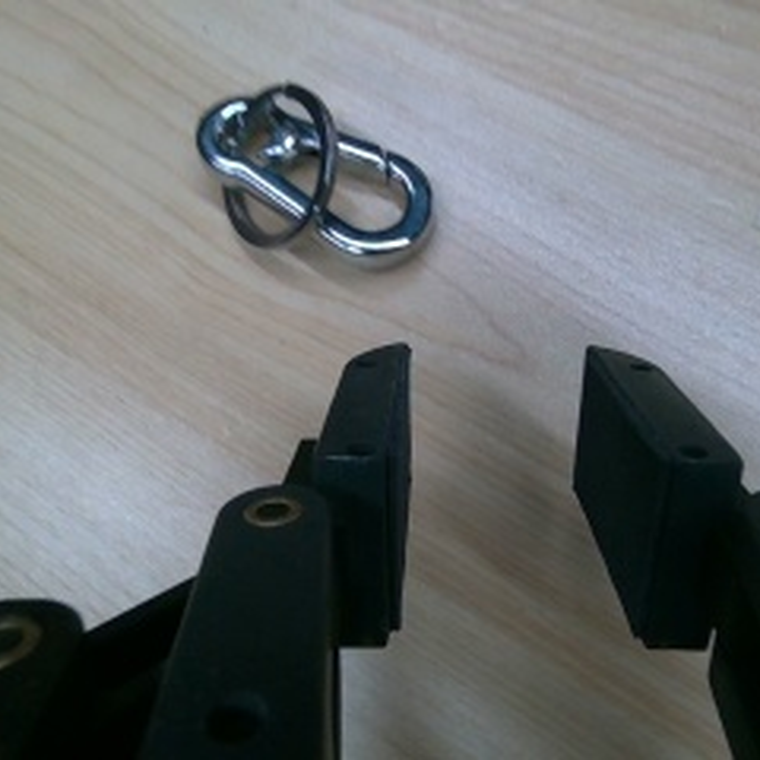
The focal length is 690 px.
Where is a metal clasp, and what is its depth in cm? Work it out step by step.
Location: (254, 137)
Edges: (204, 114), (407, 256)
Span in the image = sqrt((407 - 204)^2 + (256 - 114)^2) = 248 px
Real span: about 4.9 cm
Distance from the camera = focal length * real span / span in the image = 690 * 4.9 / 248 = 13.6 cm
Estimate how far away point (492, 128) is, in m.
0.136
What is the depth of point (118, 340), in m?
0.131
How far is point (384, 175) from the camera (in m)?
0.135
